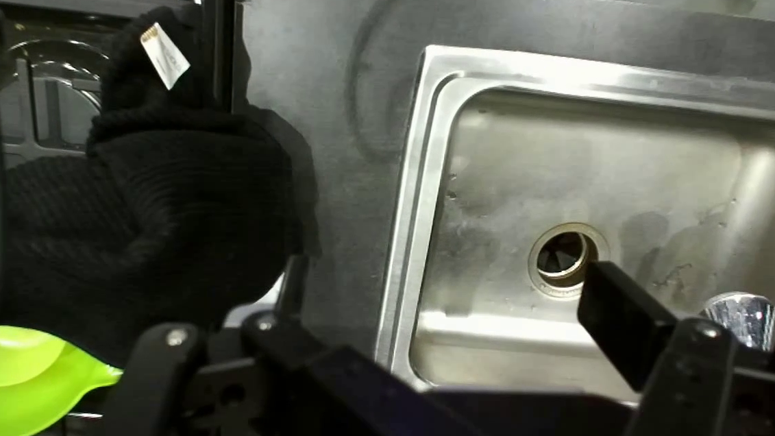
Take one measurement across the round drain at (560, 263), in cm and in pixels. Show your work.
Physical size ≈ 11.5 cm
Edges: (540, 290), (588, 226)
Apparent size = √((588 - 540)² + (290 - 226)²) = 80 px
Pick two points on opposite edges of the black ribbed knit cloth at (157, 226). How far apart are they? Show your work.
Physical size ≈ 16.9 cm
Edges: (72, 158), (250, 301)
Apparent size = √((250 - 72)² + (301 - 158)²) = 228 px
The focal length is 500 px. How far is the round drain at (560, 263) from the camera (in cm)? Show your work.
Distance from the camera = focal length × physical size / apparent size = 500 × 11.5 / 80 = 71.9 cm
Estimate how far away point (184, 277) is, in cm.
34.6
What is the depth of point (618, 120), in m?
0.64
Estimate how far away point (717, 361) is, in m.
0.10
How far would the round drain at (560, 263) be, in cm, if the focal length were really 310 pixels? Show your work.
Distance from the camera = focal length × physical size / apparent size = 310 × 11.5 / 80 = 44.6 cm
